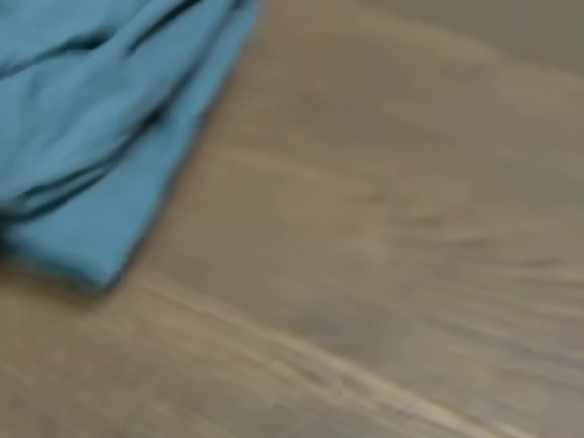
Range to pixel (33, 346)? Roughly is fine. About 26 cm.
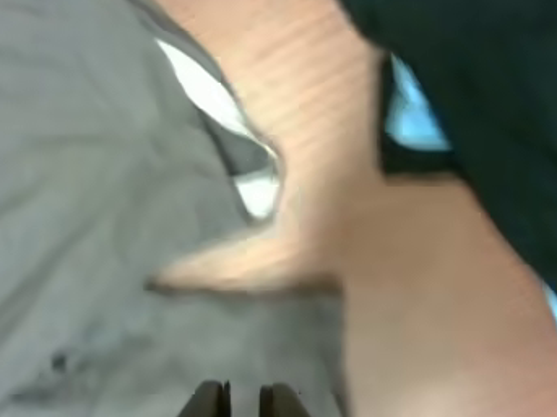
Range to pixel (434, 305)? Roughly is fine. About 35 cm.
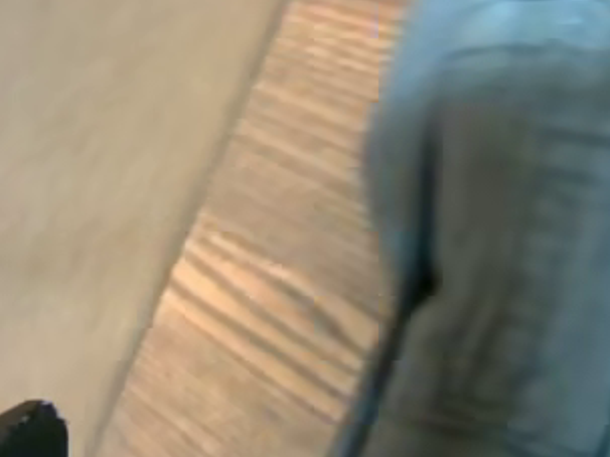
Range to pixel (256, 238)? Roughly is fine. About 25 cm.
